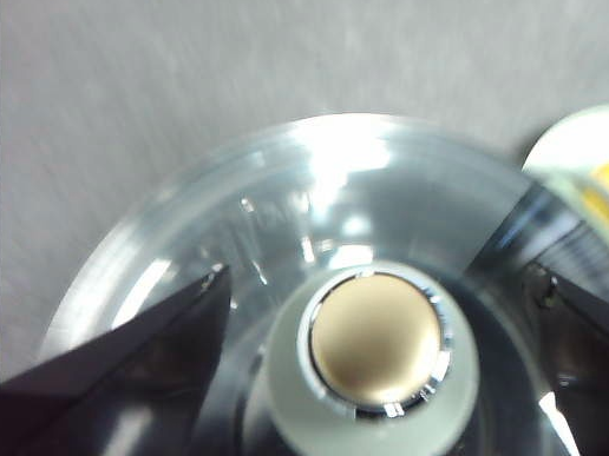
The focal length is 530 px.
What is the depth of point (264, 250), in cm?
27.6
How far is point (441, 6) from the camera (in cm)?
53.1
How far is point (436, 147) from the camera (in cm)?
26.8
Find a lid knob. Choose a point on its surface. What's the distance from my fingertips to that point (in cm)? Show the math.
Where the fingertips would meet: pixel (379, 281), depth ≈ 13.3 cm
Lid knob: pixel (377, 341), depth ≈ 15.7 cm
Forward = object depth − fingertip depth = 15.7 − 13.3 = 2.4 cm
Right of the fingertips ≈ -0.1 cm
Down from the fingertips ≈ 2.2 cm
Total distance = √(forward² + right² + down²) = √(2.4² + (-0.1)² + 2.2²) = 3.3 cm
